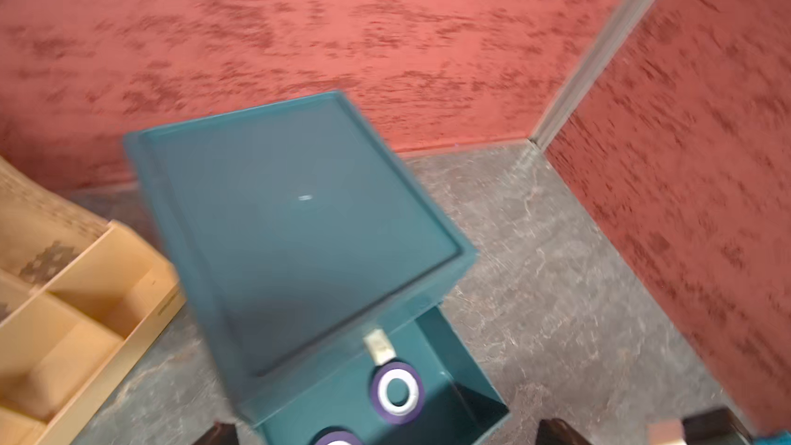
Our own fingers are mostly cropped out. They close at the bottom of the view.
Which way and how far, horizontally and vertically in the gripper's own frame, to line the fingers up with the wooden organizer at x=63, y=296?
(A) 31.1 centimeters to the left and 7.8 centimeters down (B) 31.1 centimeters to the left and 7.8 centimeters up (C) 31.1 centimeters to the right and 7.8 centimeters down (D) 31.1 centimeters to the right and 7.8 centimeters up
A
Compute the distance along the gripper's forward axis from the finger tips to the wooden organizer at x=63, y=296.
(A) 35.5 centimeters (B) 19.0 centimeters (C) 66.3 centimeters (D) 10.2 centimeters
B
